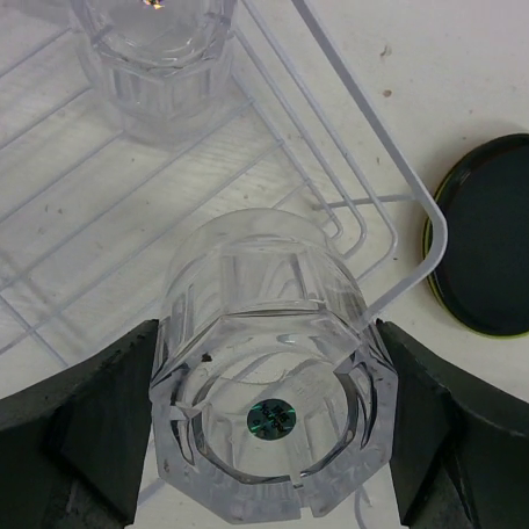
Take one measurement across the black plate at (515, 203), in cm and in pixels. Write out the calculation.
Real size ≈ 14.8 cm
Edges: (506, 335), (520, 135)
Apparent size = √((520 - 506)² + (335 - 135)²) = 200 px
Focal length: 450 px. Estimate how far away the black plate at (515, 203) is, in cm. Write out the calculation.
Depth = focal length · real size / apparent size = 450 · 14.8 / 200 = 33.3 cm
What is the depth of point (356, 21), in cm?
30.4
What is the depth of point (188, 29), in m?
0.18
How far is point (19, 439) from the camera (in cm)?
6.8
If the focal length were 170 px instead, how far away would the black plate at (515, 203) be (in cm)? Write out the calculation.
Depth = focal length · real size / apparent size = 170 · 14.8 / 200 = 12.6 cm
